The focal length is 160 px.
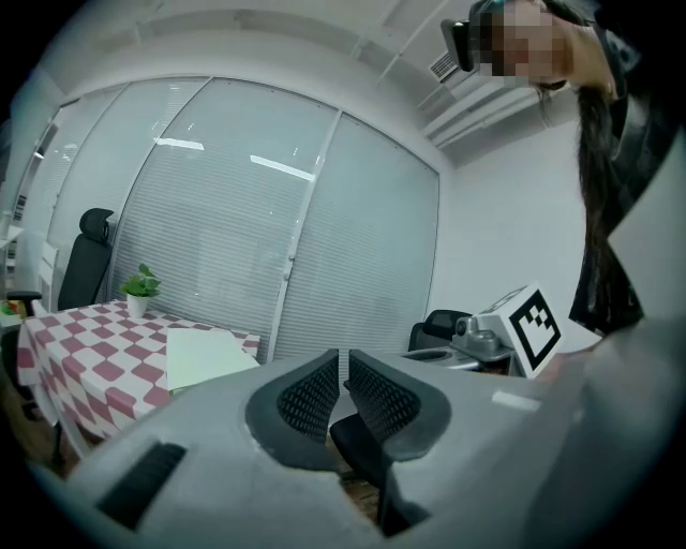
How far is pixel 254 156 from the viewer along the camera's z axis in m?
0.748

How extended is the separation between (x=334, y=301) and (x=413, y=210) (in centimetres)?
95.3

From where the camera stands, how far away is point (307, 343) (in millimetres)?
859

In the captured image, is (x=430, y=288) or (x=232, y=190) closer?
(x=232, y=190)

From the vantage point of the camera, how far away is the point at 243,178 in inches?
28.82

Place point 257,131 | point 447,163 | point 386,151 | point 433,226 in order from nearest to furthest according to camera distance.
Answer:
point 257,131
point 386,151
point 433,226
point 447,163

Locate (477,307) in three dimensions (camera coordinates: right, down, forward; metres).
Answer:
(1.039, 0.276, 1.038)

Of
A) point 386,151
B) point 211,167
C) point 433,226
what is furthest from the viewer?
point 433,226

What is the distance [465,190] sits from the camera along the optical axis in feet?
4.505

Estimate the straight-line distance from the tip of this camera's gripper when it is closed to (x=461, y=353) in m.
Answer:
0.122

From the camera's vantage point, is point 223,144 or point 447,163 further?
point 447,163

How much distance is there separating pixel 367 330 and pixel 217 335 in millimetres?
828

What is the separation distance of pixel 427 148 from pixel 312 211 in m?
1.509

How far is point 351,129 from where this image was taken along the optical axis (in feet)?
3.304

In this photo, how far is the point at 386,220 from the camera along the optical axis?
1.096 meters

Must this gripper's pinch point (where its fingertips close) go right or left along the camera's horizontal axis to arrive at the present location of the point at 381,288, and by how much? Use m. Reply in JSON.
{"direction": "right", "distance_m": 0.239}

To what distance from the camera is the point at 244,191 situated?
29.08 inches

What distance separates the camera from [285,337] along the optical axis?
81.4cm

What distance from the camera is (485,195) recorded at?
3.906 feet

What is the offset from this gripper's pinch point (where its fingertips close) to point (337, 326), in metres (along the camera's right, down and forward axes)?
(-0.050, 0.272, 0.824)

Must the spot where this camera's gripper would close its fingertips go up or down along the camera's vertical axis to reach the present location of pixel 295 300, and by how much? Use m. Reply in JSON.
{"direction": "down", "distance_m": 0.102}

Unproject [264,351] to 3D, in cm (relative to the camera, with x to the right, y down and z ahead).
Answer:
(-42.5, 42.2, 76.0)

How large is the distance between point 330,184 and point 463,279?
4.199 ft

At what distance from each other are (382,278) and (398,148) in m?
1.166

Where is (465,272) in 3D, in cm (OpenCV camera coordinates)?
(103.8, 0.8, 119.4)

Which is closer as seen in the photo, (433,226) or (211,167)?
(211,167)

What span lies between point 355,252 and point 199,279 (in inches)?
34.34
